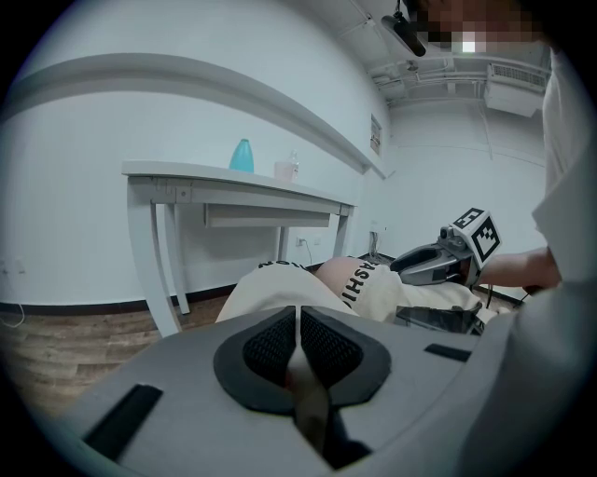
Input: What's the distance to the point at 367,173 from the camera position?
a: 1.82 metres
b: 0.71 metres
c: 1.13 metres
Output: a: 1.82 metres
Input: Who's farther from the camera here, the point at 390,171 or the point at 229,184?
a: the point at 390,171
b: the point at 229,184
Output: a: the point at 390,171
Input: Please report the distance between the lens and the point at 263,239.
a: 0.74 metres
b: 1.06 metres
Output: b: 1.06 metres
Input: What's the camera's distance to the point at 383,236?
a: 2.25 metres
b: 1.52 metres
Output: a: 2.25 metres
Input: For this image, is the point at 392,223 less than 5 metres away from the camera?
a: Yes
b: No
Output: a: Yes
